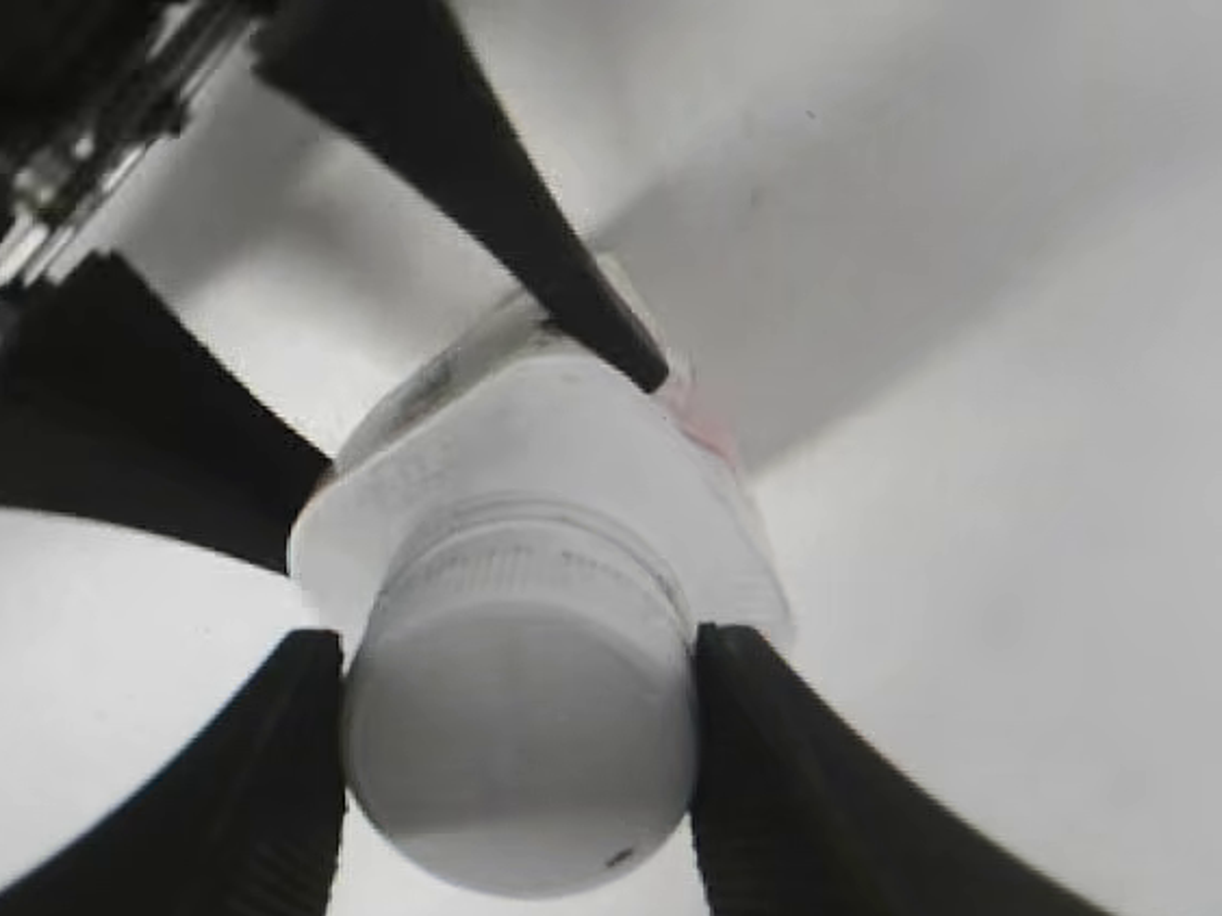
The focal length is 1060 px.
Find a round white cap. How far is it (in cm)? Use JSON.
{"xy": [519, 704], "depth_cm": 10.9}
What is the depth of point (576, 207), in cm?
21.2
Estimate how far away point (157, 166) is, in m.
0.22
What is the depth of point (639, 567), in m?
0.12
